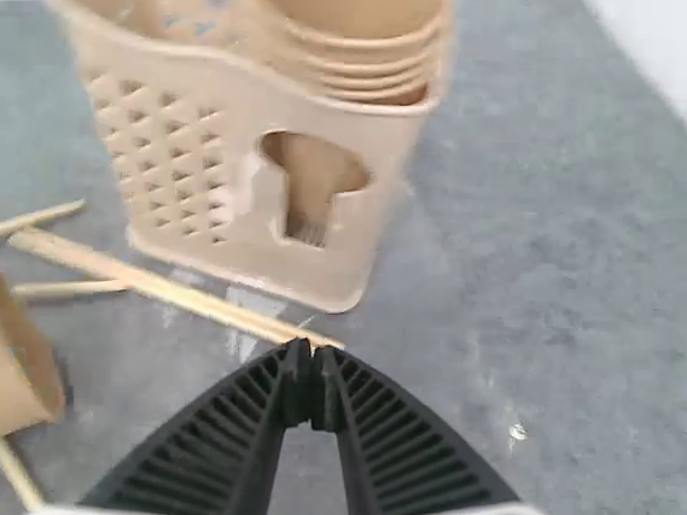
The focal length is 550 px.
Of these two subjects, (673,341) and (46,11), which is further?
(46,11)

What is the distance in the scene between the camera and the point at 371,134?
0.211 meters

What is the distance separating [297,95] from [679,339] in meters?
0.278

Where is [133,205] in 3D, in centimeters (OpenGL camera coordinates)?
(-11.3, 2.8, -29.3)

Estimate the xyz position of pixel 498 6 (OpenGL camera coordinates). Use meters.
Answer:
(0.139, 0.227, -0.494)

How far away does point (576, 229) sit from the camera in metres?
0.368

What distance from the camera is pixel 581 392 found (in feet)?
1.005

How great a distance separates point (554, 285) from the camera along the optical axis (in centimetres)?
34.1

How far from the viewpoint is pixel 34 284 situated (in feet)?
0.981

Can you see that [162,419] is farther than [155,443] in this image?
Yes

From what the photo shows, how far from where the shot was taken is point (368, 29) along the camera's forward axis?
24.2 cm

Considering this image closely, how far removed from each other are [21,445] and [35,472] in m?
0.015

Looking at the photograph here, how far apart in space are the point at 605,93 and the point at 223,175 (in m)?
0.347

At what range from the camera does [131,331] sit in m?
0.293

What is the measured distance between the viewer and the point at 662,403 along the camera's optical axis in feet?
1.019

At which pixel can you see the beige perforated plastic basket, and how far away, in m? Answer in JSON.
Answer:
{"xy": [201, 167], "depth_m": 0.252}

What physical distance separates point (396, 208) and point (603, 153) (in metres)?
0.173

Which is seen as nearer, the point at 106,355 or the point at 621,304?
the point at 106,355
